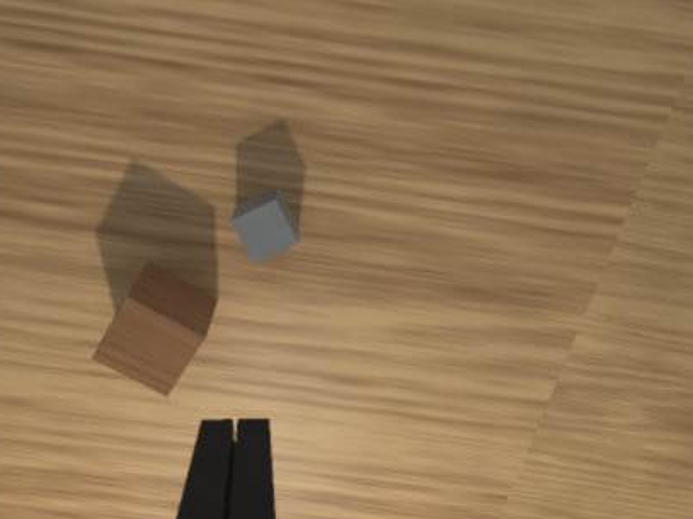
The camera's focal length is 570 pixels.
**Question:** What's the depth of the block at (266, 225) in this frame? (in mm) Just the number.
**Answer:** 270

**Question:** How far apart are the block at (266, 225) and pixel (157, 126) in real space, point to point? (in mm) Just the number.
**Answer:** 72

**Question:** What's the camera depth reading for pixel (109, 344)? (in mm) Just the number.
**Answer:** 268

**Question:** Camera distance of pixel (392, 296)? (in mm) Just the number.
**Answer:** 316

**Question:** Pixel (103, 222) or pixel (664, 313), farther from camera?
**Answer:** pixel (664, 313)

